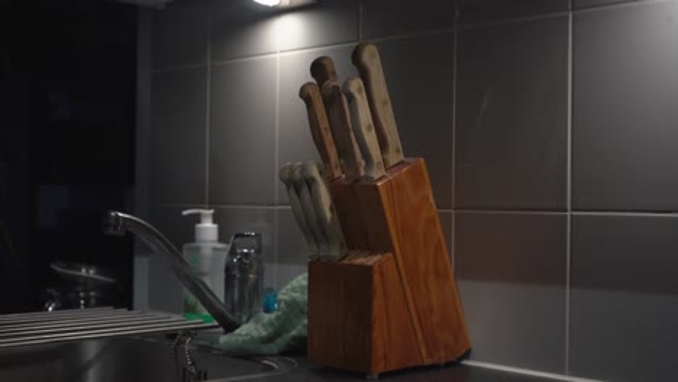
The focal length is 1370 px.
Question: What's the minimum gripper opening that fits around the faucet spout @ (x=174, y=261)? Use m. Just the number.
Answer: 0.020

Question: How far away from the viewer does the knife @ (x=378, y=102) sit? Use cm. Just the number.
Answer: 145.9

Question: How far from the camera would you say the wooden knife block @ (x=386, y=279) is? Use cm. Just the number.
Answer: 142.5

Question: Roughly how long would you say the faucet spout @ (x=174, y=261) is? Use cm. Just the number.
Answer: 21.0

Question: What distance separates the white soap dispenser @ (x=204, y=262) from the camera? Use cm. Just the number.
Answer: 179.5

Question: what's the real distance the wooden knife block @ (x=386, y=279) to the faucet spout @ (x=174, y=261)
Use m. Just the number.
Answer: 0.345

